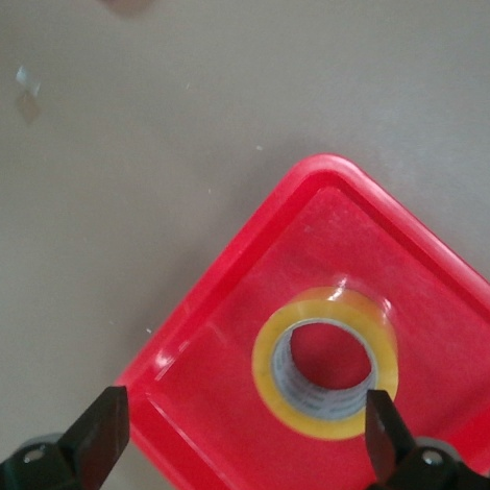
move needed by the fingertips to reach the tape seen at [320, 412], gripper frame
(in cm) Round it.

Right 5 cm / down 8 cm / forward 15 cm

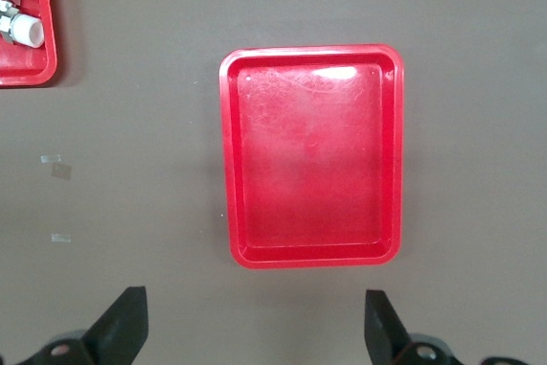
move needed by the fingertips to reach the tray seen at [312, 115], gripper frame
(in cm) Round it.

Right 6 cm / up 8 cm / forward 42 cm

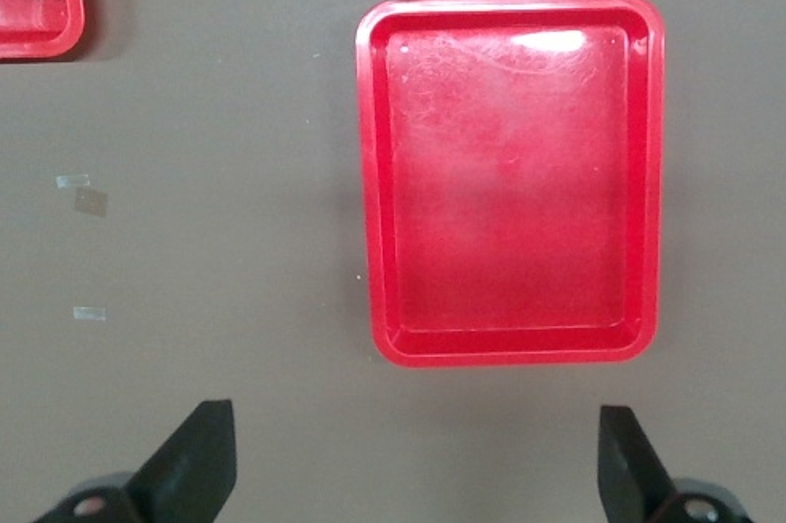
move needed by the fingertips to reach the tray seen at [511, 111], gripper frame
(in cm) Round it.

Right 6 cm / up 9 cm / forward 42 cm

